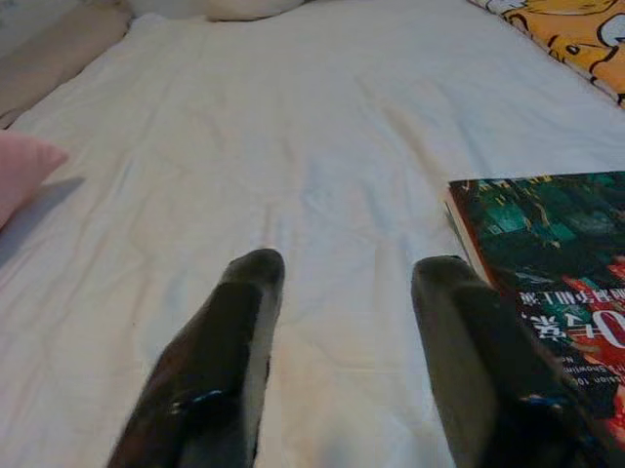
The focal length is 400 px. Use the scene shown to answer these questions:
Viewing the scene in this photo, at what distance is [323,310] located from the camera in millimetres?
262

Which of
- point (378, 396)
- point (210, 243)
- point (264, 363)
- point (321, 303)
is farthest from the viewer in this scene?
point (210, 243)

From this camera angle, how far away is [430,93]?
0.49m

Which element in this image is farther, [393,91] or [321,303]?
[393,91]

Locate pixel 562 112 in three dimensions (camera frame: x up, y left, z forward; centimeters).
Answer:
(13.0, -25.9, 41.7)

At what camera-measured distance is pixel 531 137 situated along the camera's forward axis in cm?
38.9

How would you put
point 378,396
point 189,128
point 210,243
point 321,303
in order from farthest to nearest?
point 189,128
point 210,243
point 321,303
point 378,396

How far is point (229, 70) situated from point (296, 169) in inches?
13.17

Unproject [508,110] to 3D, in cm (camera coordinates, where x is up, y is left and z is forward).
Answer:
(13.8, -21.0, 43.4)

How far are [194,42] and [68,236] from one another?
57.5 cm

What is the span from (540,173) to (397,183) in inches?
4.81

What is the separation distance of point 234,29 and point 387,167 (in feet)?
2.00

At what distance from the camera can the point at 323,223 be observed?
12.86 inches

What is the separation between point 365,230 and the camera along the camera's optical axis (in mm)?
314

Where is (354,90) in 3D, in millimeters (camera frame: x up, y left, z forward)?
(191, -50, 521)

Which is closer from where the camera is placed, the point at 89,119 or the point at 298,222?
the point at 298,222

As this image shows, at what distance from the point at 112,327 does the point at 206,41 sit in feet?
2.24

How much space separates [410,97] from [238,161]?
0.23 meters

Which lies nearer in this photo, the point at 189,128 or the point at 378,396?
the point at 378,396

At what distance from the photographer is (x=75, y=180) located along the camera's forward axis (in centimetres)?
43.6

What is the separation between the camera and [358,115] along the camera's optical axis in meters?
0.47

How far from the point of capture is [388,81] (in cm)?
52.9

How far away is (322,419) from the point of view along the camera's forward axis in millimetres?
211
